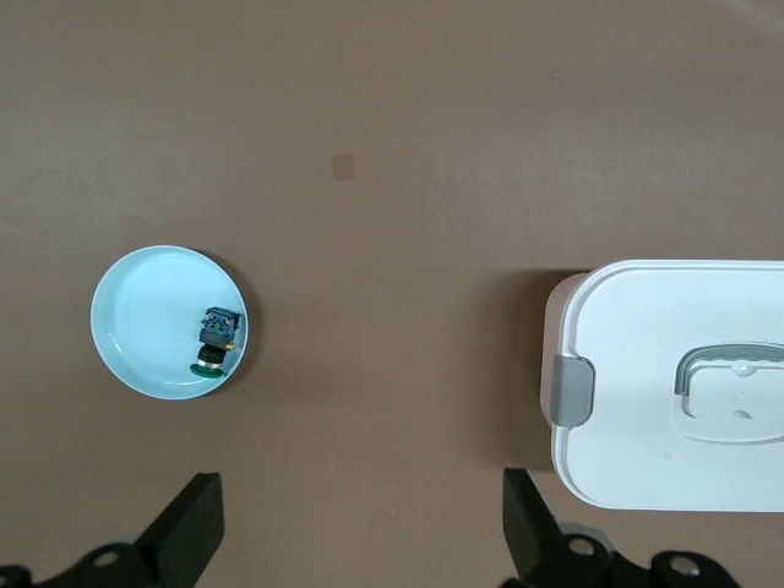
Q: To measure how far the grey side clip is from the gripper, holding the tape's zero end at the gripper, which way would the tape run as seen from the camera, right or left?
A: Right.
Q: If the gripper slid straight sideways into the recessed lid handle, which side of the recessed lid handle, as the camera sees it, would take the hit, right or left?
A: Left.
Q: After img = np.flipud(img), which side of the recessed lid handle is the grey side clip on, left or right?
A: Left.
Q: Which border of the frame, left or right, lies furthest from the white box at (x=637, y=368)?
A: Left.
